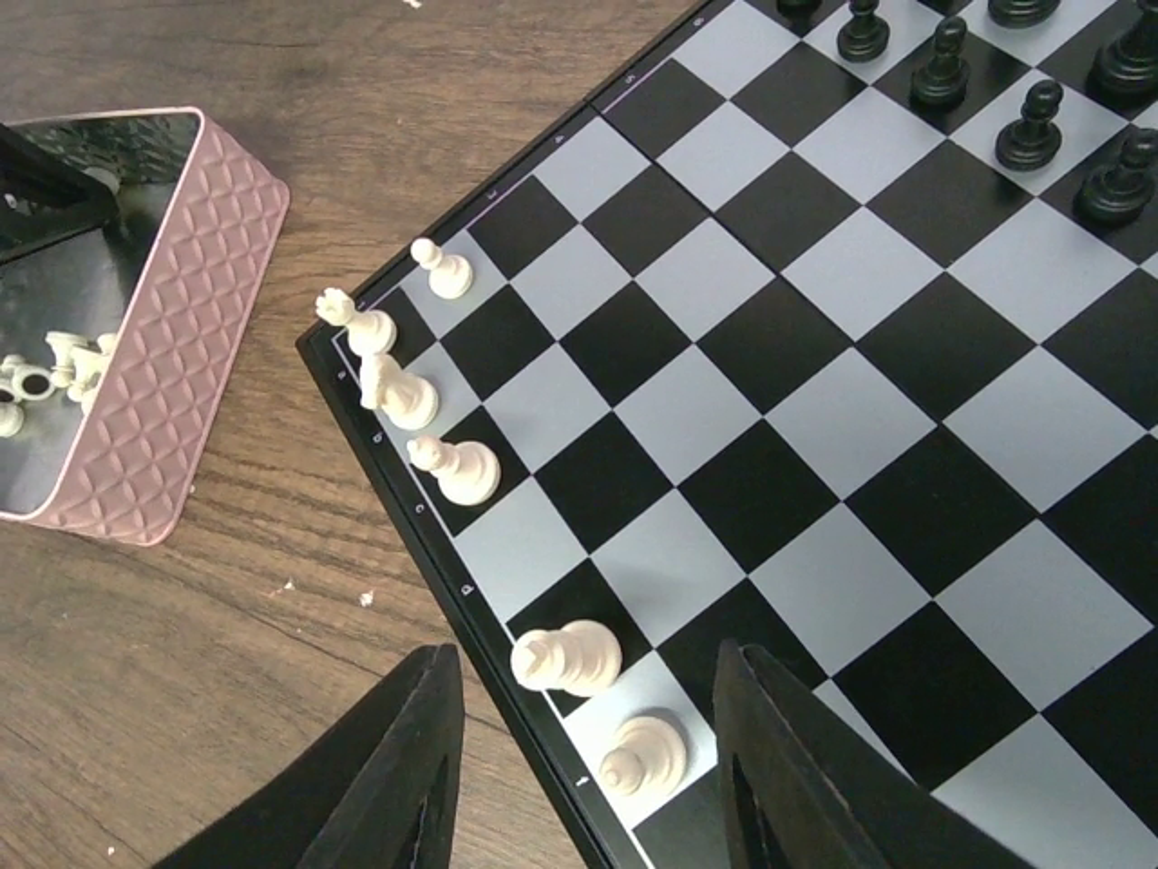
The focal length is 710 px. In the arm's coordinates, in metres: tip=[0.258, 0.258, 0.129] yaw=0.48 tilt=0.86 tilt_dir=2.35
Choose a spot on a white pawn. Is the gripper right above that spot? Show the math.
White pawn: pixel (576, 659)
Spot straight below the gripper: (709, 699)
Error right in the picture ≈ -0.026 m
Error up in the picture ≈ 0.008 m
Picture right, in the arm's axes = (cos(yaw), sin(yaw)) = (cos(0.48), sin(0.48)) = (0.887, 0.462)
Picture up, in the arm's axes = (-sin(yaw), cos(yaw)) = (-0.462, 0.887)
Move = error right * picture right + error up * picture up = -0.026 * (0.887, 0.462) + 0.008 * (-0.462, 0.887) = (-0.027, -0.005) m
Goal = tip + move = (0.258, 0.258) + (-0.027, -0.005) = (0.231, 0.253) m
Distance to move = sqrt((-0.027)^2 + (-0.005)^2) = 0.027 m
Lined up (within 0.02 m)? 0.027 >= 0.02, so no
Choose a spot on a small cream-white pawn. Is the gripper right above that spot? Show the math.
Small cream-white pawn: pixel (464, 469)
Spot straight below the gripper: (709, 699)
Error right in the picture ≈ -0.066 m
Error up in the picture ≈ 0.064 m
Picture right, in the arm's axes = (cos(yaw), sin(yaw)) = (cos(0.48), sin(0.48)) = (0.887, 0.462)
Picture up, in the arm's axes = (-sin(yaw), cos(yaw)) = (-0.462, 0.887)
Move = error right * picture right + error up * picture up = -0.066 * (0.887, 0.462) + 0.064 * (-0.462, 0.887) = (-0.088, 0.026) m
Goal = tip + move = (0.258, 0.258) + (-0.088, 0.026) = (0.170, 0.284) m
Distance to move = sqrt((-0.088)^2 + 0.026^2) = 0.092 m
Lined up (within 0.02 m)? 0.092 >= 0.02, so no
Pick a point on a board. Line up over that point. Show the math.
Board: pixel (802, 370)
Spot straight below the gripper: (709, 699)
Error right in the picture ≈ 0.032 m
Error up in the picture ≈ 0.087 m
Picture right, in the arm's axes = (cos(yaw), sin(yaw)) = (cos(0.48), sin(0.48)) = (0.887, 0.462)
Picture up, in the arm's axes = (-sin(yaw), cos(yaw)) = (-0.462, 0.887)
Move = error right * picture right + error up * picture up = 0.032 * (0.887, 0.462) + 0.087 * (-0.462, 0.887) = (-0.012, 0.092) m
Goal = tip + move = (0.258, 0.258) + (-0.012, 0.092) = (0.246, 0.350) m
Distance to move = sqrt((-0.012)^2 + 0.092^2) = 0.093 m
Lined up already (within 0.02 m)? 0.093 >= 0.02, so no
